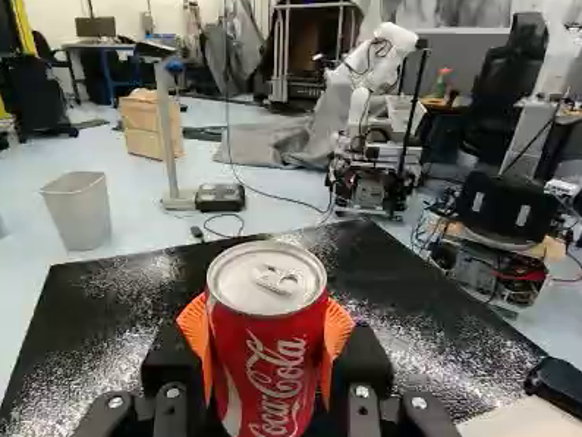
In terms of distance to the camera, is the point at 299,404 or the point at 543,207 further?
the point at 543,207

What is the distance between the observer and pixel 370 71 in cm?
220.9

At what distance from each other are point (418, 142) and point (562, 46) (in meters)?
0.888

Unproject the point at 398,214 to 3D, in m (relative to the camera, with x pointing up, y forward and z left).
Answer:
(0.019, 2.543, -0.750)

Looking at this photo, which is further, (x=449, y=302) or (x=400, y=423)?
(x=449, y=302)

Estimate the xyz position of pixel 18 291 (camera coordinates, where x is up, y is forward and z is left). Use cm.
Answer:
(-34.0, 154.5, 128.4)

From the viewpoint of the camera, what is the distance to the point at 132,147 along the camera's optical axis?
11.839 ft

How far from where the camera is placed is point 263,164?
11.173 ft

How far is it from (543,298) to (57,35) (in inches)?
297.22

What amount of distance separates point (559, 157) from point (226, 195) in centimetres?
232.5

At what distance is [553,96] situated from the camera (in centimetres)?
152.5

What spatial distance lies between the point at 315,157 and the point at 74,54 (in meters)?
5.688

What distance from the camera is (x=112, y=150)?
12.438 feet

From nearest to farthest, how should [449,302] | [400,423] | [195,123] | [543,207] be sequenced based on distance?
[400,423]
[449,302]
[543,207]
[195,123]

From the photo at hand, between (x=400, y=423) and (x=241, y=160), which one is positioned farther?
(x=241, y=160)

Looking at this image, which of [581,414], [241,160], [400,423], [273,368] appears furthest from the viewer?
[241,160]

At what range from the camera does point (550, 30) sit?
1.537 metres

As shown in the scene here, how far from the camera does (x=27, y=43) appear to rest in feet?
14.460

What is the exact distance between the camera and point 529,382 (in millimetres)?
297

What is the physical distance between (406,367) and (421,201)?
2.578 m

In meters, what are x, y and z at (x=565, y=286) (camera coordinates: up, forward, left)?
(-0.353, 1.842, -1.395)

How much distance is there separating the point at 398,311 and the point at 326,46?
5308mm

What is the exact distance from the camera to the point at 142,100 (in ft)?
10.476
